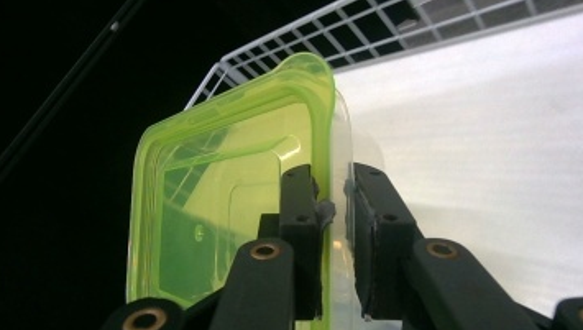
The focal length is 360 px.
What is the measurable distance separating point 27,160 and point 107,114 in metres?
0.243

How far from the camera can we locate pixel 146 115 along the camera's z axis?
1.172 m

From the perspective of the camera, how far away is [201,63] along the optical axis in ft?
4.164

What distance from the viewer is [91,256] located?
1.100 m

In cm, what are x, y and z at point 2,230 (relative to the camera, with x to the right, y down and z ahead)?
(-77.2, 17.6, 96.1)

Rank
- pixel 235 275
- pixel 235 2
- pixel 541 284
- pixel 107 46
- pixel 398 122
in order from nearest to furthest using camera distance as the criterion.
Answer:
pixel 235 275
pixel 541 284
pixel 398 122
pixel 107 46
pixel 235 2

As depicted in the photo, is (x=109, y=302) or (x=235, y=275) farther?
(x=109, y=302)

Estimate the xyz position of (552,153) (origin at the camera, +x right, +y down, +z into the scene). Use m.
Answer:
(0.099, -0.004, 0.133)

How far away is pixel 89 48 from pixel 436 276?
121.1cm

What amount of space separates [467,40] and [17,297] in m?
1.244

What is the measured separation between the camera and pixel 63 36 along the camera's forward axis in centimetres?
102.1

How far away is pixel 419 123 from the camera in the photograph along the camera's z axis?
0.647 feet

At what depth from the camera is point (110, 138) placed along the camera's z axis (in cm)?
110.9

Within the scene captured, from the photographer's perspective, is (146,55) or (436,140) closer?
(436,140)

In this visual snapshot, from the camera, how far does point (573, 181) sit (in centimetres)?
12.2

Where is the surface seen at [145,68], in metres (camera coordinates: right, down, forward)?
(-0.464, -0.308, 1.150)

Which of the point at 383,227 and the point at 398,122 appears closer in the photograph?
the point at 383,227

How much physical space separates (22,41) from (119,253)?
66.1 cm

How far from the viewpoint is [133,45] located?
1.120 m

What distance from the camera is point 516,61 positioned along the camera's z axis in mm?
169

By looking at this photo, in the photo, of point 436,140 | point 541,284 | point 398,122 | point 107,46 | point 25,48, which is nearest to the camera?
point 541,284

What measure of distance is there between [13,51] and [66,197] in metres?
0.412

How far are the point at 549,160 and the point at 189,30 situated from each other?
126.6 cm
